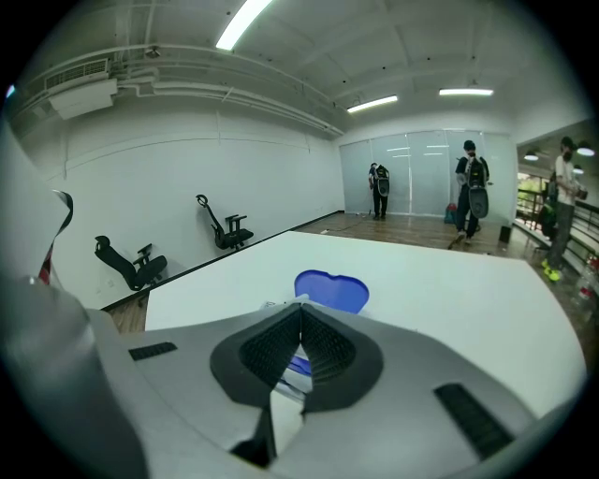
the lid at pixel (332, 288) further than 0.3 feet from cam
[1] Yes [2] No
1
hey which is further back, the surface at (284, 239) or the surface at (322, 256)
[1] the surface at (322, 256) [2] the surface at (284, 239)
2
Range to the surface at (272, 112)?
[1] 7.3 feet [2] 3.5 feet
1
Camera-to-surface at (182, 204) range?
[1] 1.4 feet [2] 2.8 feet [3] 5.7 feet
3
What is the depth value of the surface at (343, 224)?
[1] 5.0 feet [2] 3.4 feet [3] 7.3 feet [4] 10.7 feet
4
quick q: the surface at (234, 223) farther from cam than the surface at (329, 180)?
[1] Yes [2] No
2
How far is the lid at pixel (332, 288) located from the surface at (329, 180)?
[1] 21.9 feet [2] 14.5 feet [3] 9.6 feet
2
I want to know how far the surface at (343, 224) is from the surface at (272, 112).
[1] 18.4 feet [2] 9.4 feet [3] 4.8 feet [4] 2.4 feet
2
